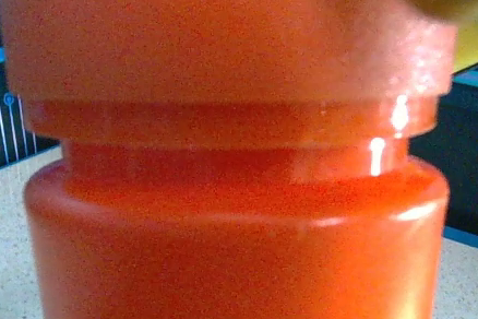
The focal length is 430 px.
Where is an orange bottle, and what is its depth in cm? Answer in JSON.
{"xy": [237, 217], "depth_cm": 4.2}
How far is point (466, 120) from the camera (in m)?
0.578
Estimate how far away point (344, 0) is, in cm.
3.9
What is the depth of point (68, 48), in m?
0.043
